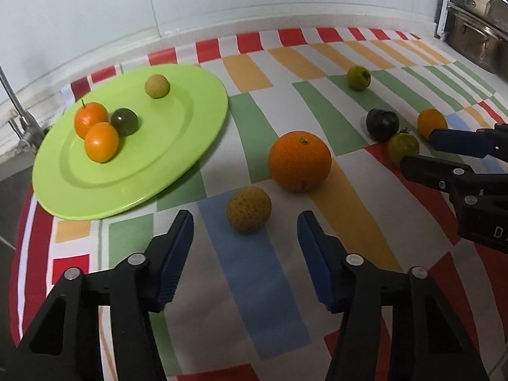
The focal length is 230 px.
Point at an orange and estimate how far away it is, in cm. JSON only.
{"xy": [299, 157], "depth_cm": 13.6}
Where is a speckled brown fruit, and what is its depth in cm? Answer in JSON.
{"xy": [248, 207], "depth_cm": 12.7}
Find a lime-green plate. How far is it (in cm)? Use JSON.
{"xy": [181, 123], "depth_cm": 20.6}
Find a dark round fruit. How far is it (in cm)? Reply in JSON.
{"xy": [381, 123], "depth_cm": 16.6}
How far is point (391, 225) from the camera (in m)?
0.13
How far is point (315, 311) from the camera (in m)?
0.10
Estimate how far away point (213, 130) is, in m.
0.18
